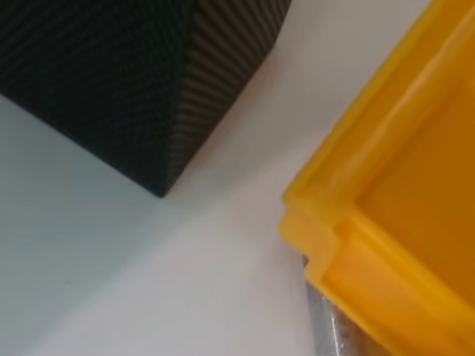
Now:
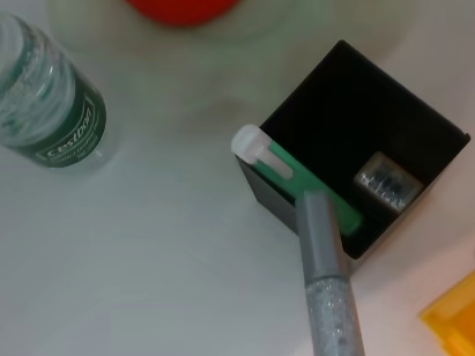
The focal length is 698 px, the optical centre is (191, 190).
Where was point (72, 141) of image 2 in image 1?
out of view
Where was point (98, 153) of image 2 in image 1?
out of view
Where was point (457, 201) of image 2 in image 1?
[312, 73]
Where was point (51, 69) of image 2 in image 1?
out of view
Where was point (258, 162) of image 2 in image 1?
out of view
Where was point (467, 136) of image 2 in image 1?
out of view
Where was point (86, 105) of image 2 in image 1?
out of view
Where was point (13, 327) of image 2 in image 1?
out of view
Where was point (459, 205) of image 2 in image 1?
[316, 78]
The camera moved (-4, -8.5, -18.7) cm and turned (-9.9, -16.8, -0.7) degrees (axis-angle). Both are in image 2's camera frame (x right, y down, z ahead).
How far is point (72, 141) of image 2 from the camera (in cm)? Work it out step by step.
In image 1: out of view, so can't triangulate
Estimated depth ≈ 38.3 cm
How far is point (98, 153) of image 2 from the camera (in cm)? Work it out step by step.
In image 1: out of view, so can't triangulate
Estimated depth ≈ 41.9 cm
